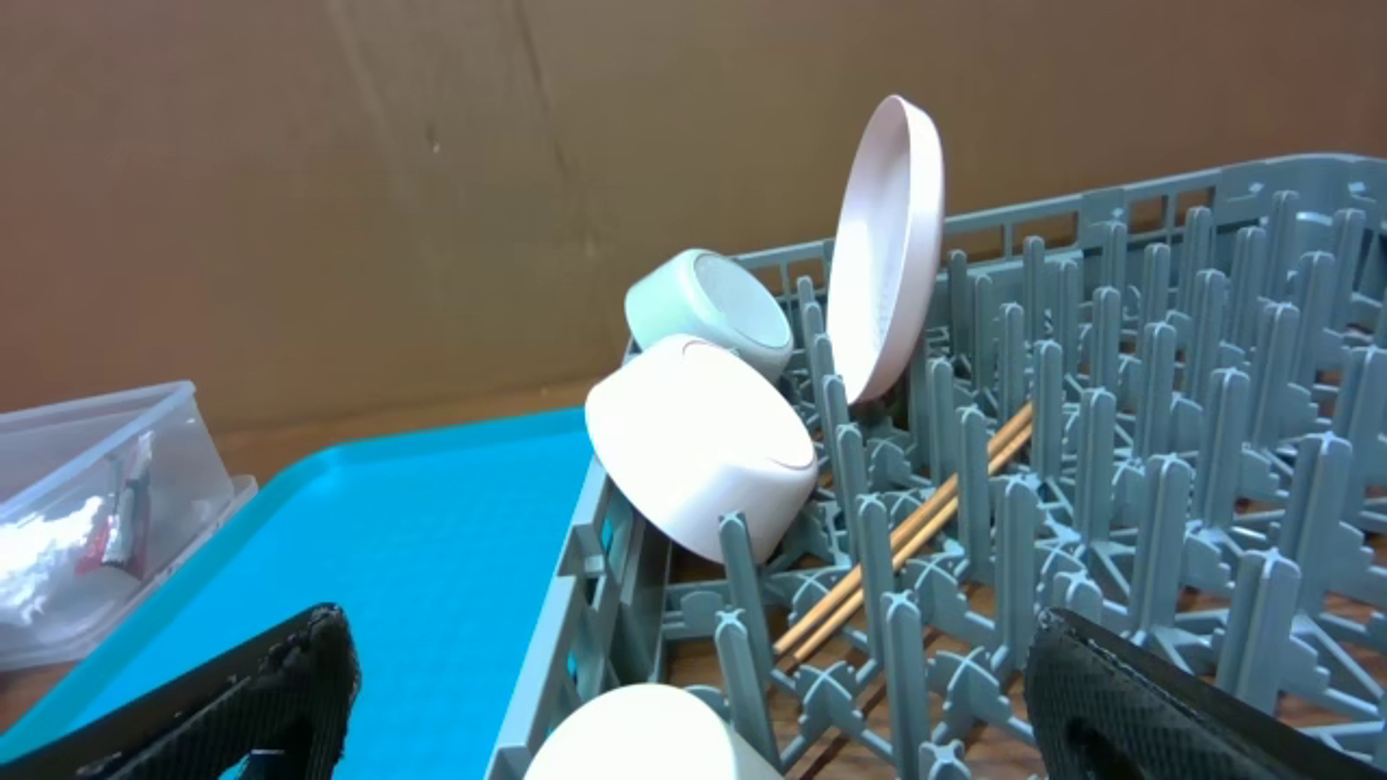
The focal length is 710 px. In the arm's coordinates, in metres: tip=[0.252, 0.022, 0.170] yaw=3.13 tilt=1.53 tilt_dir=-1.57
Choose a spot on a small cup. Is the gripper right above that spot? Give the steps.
Small cup: at (640, 737)
Spot straight below the gripper: below the picture
Error right in the picture ~ -0.027 m
Error up in the picture ~ 0.044 m
Picture right, in the arm's axes = (cos(yaw), sin(yaw)) = (cos(3.13), sin(3.13)) = (-1.000, 0.012)
Picture up, in the arm's axes = (-sin(yaw), cos(yaw)) = (-0.012, -1.000)
Move = error right * picture right + error up * picture up = -0.027 * (-1.000, 0.012) + 0.044 * (-0.012, -1.000) = (0.026, -0.044) m
Goal = tip + move = (0.252, 0.022) + (0.026, -0.044) = (0.278, -0.022) m
Length of the move = sqrt(0.026**2 + (-0.044)**2) = 0.051 m
Lined up (within 0.02 m)? 0.051 >= 0.02, so no
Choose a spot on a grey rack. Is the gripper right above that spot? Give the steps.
Grey rack: at (1214, 434)
Spot straight below the gripper: below the picture
Error right in the picture ~ 0.202 m
Error up in the picture ~ 0.187 m
Picture right, in the arm's axes = (cos(yaw), sin(yaw)) = (cos(3.13), sin(3.13)) = (-1.000, 0.012)
Picture up, in the arm's axes = (-sin(yaw), cos(yaw)) = (-0.012, -1.000)
Move = error right * picture right + error up * picture up = 0.202 * (-1.000, 0.012) + 0.187 * (-0.012, -1.000) = (-0.204, -0.185) m
Goal = tip + move = (0.252, 0.022) + (-0.204, -0.185) = (0.048, -0.163) m
Length of the move = sqrt((-0.204)**2 + (-0.185)**2) = 0.275 m
Lined up (within 0.02 m)? 0.275 >= 0.02, so no
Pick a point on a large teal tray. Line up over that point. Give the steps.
Large teal tray: at (326, 564)
Spot straight below the gripper: below the picture
Error right in the picture ~ -0.286 m
Error up in the picture ~ 0.291 m
Picture right, in the arm's axes = (cos(yaw), sin(yaw)) = (cos(3.13), sin(3.13)) = (-1.000, 0.012)
Picture up, in the arm's axes = (-sin(yaw), cos(yaw)) = (-0.012, -1.000)
Move = error right * picture right + error up * picture up = -0.286 * (-1.000, 0.012) + 0.291 * (-0.012, -1.000) = (0.283, -0.294) m
Goal = tip + move = (0.252, 0.022) + (0.283, -0.294) = (0.535, -0.272) m
Length of the move = sqrt(0.283**2 + (-0.294)**2) = 0.408 m
Lined up to begin with (within 0.02 m)? 0.408 >= 0.02, so no
